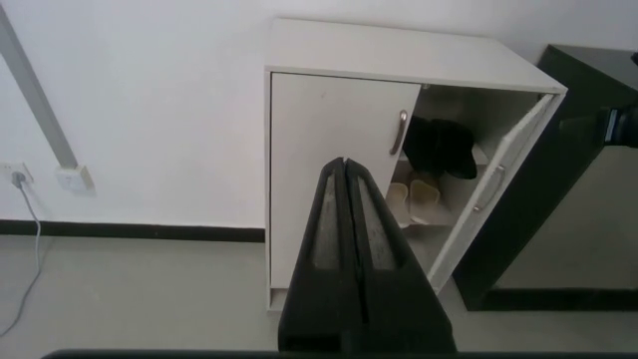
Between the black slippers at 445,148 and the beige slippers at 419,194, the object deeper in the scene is the beige slippers.
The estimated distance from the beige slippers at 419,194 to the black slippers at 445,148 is 210 mm.
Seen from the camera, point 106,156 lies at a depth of 881 mm.
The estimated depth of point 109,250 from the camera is 1050 mm.
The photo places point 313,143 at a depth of 558 mm.
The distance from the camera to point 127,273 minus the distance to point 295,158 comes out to 430 mm.
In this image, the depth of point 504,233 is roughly 850 mm.
